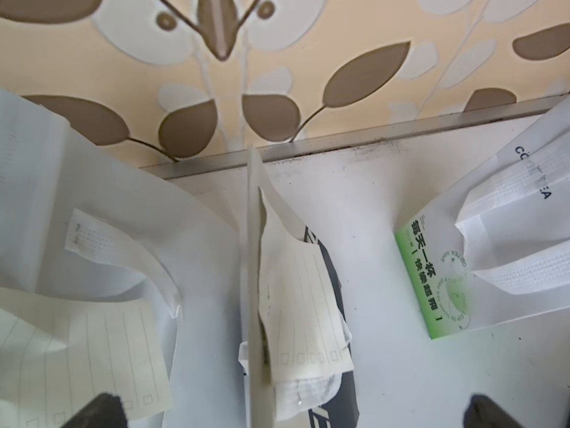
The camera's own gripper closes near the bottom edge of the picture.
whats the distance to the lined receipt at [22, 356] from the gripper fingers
15.0 cm
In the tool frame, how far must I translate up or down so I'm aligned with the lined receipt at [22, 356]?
down 4.3 cm
